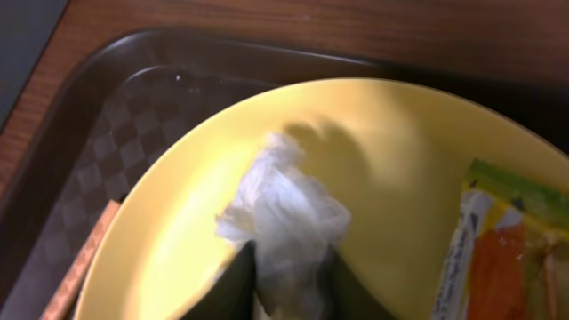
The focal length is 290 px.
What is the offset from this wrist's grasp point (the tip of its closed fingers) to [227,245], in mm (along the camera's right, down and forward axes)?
(-23, 1, 25)

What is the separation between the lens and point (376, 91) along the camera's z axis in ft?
0.364

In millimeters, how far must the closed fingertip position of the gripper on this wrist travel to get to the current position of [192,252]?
44

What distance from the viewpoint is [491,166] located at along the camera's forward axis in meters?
0.102

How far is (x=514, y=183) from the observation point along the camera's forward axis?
0.097 m

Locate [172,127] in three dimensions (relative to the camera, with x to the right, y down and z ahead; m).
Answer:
(-0.054, -0.015, 0.143)

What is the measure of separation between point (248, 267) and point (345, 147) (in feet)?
0.217

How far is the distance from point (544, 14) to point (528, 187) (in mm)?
88

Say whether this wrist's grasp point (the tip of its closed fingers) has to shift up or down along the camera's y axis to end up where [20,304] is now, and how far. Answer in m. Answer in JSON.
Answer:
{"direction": "down", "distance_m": 0.032}

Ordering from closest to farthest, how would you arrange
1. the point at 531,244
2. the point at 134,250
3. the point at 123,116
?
the point at 531,244 → the point at 134,250 → the point at 123,116

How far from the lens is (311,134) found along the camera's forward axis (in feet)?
0.404

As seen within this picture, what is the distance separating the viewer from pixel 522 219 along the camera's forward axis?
9.4 cm

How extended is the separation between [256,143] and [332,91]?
0.126 feet

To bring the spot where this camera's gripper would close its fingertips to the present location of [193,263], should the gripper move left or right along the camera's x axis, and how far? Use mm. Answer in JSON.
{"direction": "left", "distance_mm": 36}

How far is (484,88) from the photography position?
0.123 metres

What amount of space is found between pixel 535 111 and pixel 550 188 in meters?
0.040

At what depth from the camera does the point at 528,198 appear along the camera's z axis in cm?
9.4

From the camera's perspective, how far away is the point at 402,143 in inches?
4.54

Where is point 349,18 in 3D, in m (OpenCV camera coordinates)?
(0.034, -0.071, 0.145)

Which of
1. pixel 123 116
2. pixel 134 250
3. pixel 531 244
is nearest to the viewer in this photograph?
pixel 531 244

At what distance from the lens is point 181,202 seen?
0.121 m

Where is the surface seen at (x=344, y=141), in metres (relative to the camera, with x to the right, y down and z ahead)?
(0.026, -0.007, 0.121)

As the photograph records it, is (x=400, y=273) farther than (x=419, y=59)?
No

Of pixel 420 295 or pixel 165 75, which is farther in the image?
pixel 165 75

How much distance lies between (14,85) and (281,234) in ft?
0.630

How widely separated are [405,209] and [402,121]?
3.5 cm

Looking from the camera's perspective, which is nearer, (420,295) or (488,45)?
(420,295)
